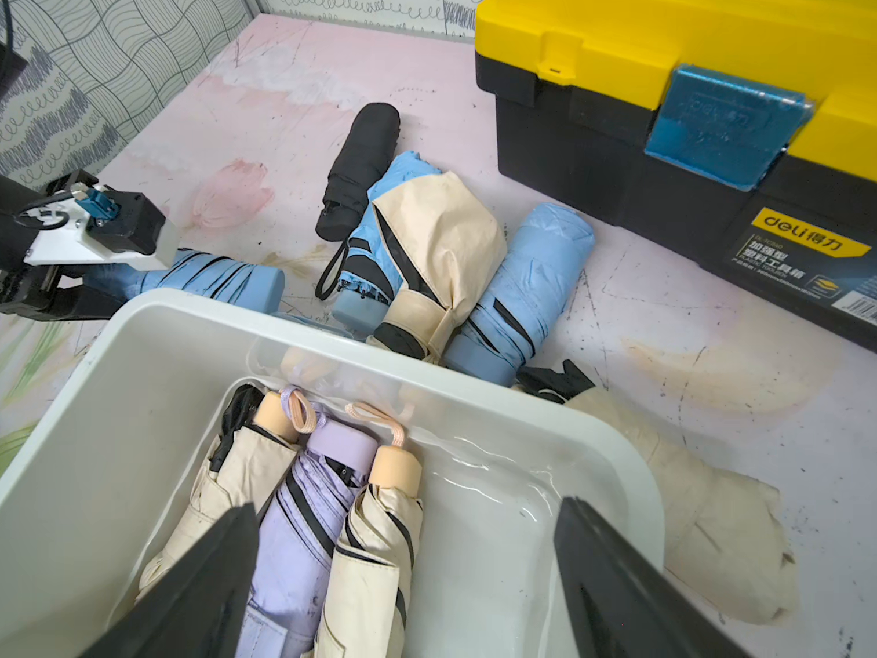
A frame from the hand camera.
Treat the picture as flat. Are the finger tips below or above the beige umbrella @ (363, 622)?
Above.
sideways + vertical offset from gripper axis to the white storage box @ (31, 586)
Left 0.207m, down 0.140m.
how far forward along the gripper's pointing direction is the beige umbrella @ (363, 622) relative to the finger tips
0.051m.
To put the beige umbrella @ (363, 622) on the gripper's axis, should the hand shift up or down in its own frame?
Down.
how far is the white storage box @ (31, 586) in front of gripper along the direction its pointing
0.063m.
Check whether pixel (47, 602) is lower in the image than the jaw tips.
Yes.
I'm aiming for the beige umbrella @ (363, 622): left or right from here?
Left.
